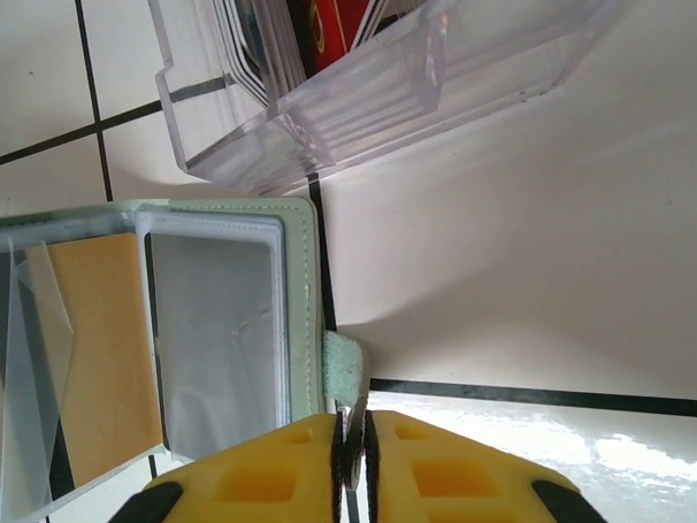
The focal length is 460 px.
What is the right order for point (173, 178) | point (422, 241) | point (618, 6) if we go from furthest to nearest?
point (173, 178) → point (422, 241) → point (618, 6)

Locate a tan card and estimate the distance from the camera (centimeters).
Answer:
(98,345), 15.6 centimeters

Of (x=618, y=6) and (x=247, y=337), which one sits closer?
(x=618, y=6)

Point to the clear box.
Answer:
[380,102]

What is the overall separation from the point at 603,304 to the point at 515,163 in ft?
0.13

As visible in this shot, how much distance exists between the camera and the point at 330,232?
0.453 feet

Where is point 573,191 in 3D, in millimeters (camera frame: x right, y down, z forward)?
(52, -16, 106)

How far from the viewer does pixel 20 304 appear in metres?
0.14

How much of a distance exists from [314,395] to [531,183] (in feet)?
0.29

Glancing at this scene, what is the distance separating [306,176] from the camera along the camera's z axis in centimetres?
13.9

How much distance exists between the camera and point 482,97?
0.370ft

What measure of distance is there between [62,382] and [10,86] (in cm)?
15.1

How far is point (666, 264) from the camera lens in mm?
99

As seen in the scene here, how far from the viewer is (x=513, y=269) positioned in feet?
0.38

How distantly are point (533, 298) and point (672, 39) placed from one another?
62 mm

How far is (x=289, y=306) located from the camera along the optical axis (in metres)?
0.14

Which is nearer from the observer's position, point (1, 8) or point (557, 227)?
point (557, 227)

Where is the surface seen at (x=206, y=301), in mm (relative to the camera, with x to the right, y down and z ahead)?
(-49, 14, 157)

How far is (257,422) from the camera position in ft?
0.50
